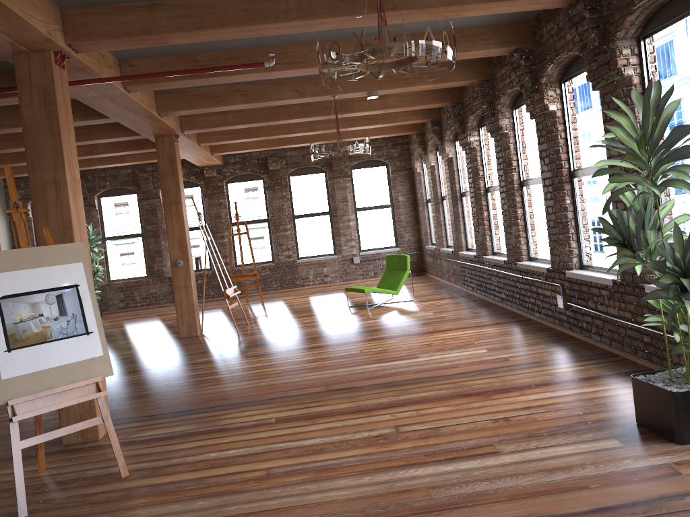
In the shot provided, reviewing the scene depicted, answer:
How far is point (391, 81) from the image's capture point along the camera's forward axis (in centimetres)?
388

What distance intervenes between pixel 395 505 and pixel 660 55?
387 cm

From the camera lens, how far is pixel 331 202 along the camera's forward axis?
14.1 meters

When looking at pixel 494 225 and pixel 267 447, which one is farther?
pixel 494 225

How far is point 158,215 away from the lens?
13.8 metres

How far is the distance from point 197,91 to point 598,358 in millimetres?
5556

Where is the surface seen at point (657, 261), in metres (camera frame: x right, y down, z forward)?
(1.79, 0.18, 3.42)

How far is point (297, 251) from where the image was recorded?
46.4 ft

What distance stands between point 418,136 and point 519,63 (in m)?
5.88

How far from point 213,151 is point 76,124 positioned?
4.35 m

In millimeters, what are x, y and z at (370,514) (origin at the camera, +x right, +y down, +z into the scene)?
(132, 1443, 3033)

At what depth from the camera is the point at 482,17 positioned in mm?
6074

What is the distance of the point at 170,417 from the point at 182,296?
4137 mm

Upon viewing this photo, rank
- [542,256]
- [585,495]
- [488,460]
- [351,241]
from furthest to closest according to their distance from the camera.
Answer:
[351,241], [542,256], [488,460], [585,495]

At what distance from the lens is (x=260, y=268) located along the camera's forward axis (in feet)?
45.7

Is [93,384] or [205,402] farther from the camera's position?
[205,402]

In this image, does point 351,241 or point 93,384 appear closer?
point 93,384

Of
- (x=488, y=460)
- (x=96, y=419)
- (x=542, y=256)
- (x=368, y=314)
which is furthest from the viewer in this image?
(x=368, y=314)

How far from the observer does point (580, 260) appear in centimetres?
632

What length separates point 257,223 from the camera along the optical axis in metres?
14.1

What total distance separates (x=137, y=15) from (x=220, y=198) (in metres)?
9.32

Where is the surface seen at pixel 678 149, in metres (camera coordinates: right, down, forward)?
(1.82, -0.44, 3.26)

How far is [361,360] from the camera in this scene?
249 inches
